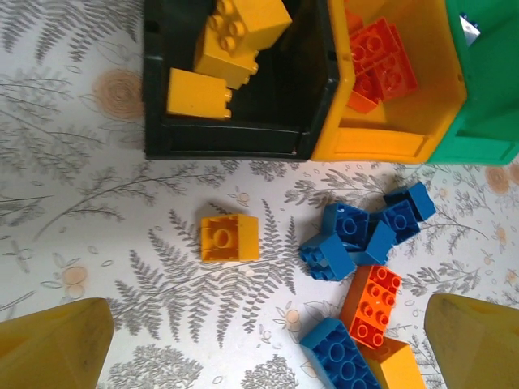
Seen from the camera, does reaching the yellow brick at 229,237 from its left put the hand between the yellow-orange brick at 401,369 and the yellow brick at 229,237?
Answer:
No.
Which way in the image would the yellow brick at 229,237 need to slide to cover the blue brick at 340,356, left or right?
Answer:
Right.
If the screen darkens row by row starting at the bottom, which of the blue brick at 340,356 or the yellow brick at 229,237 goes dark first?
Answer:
The blue brick.
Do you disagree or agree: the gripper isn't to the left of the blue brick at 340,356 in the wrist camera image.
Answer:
Disagree.
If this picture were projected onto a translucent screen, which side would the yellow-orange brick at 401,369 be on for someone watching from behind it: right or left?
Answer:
Left.
